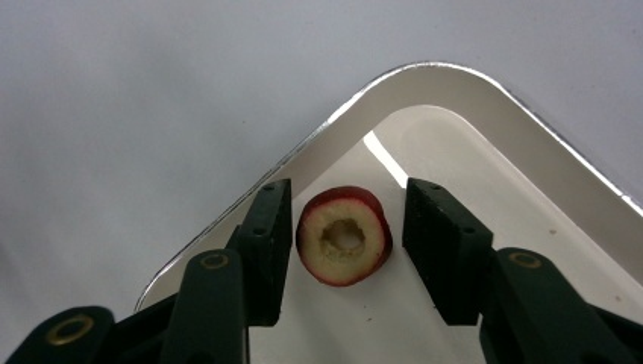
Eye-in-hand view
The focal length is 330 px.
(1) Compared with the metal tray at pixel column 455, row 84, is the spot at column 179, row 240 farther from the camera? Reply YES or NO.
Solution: YES.
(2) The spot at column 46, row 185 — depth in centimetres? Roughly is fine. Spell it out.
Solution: Fifteen centimetres.
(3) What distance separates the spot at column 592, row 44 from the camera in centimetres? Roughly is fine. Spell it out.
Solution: Eleven centimetres.
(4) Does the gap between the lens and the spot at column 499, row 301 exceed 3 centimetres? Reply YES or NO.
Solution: YES.
